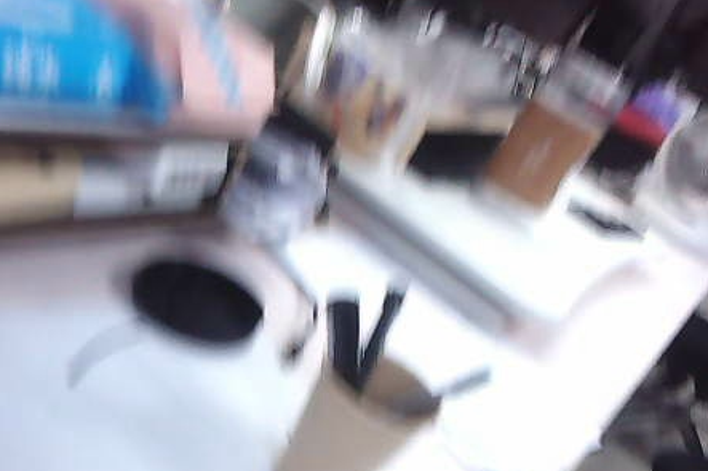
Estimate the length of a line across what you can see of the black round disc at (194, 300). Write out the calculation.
Physical span ≈ 9.5 cm
Endpoints: (136, 271), (253, 330)
Span in the image = √((253 - 136)² + (330 - 271)²) = 131 px
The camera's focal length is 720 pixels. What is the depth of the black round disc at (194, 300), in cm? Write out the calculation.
Distance from the camera = focal length · physical span / span in the image = 720 · 9.5 / 131 = 52.2 cm
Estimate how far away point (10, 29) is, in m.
0.379
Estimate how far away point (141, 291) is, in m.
0.511
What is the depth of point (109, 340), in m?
0.471
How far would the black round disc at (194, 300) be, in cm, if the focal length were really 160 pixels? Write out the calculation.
Distance from the camera = focal length · physical span / span in the image = 160 · 9.5 / 131 = 11.6 cm
